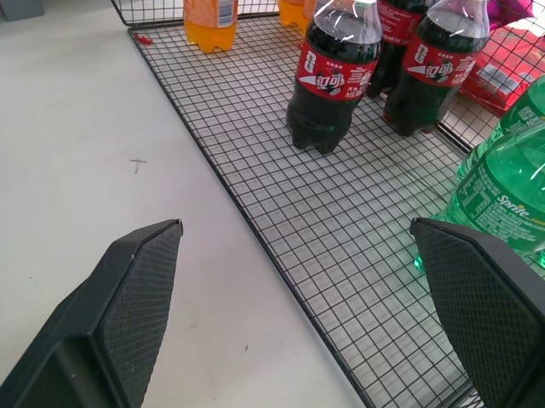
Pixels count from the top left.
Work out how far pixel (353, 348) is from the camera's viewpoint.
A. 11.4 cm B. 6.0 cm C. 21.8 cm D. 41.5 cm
C.
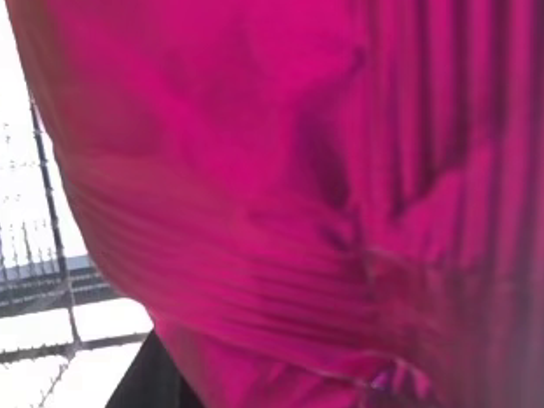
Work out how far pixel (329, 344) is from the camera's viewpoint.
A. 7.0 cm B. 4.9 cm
A.
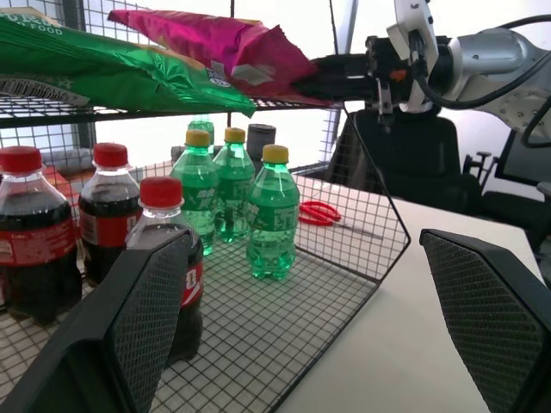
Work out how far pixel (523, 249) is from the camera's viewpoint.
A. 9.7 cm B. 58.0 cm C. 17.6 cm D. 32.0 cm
B.
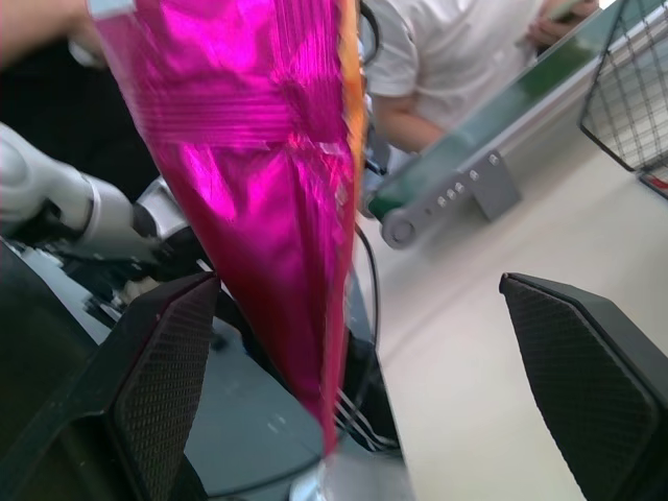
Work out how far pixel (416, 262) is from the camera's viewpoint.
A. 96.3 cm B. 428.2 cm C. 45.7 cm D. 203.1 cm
C.
